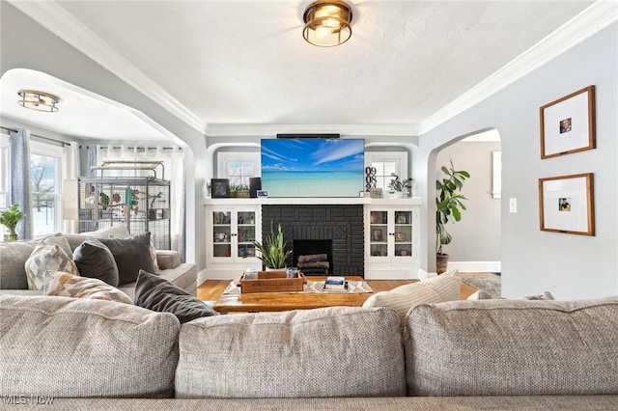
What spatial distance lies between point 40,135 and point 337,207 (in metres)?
4.44

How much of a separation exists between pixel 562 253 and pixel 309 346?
2260 millimetres

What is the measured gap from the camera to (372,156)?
4941 millimetres

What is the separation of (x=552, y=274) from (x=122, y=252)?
11.0 ft

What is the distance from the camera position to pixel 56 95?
3.09 meters

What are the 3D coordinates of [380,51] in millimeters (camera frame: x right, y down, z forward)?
(540, -1156, 2229)

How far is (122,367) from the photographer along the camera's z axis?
26.0 inches

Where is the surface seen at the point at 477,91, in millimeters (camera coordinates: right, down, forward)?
(1681, -1142, 2961)

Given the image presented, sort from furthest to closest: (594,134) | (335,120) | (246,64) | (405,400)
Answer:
1. (335,120)
2. (246,64)
3. (594,134)
4. (405,400)

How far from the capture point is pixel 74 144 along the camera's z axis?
483cm

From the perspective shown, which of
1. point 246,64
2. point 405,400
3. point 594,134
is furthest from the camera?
point 246,64

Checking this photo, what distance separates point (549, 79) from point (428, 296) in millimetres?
2140

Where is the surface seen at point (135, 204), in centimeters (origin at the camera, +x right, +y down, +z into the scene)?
(-242, -2, 415)

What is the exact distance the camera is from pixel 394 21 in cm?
186

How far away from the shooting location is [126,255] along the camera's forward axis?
2.48 metres

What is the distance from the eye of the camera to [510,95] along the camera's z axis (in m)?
2.59

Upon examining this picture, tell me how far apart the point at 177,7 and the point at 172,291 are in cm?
161

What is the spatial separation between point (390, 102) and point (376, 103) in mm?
162

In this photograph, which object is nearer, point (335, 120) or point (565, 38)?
point (565, 38)

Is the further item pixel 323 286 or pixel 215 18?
pixel 323 286

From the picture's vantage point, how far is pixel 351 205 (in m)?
4.43

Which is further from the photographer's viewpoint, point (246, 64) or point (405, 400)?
point (246, 64)

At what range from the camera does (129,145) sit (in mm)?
5102
